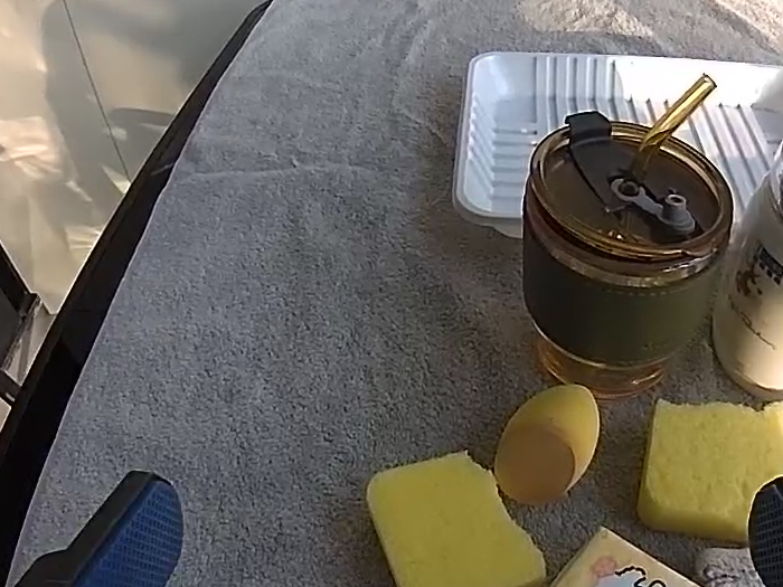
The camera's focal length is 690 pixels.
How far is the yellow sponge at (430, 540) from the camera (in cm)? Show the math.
True span ≈ 5.1 cm
Endpoints: (385, 558), (506, 512)
Span in the image = √((506 - 385)² + (558 - 512)²) = 129 px
Distance = focal length · true span / span in the image = 690 · 5.1 / 129 = 27.3 cm
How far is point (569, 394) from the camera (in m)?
0.293
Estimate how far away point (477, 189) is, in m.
0.405
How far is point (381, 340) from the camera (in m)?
0.361
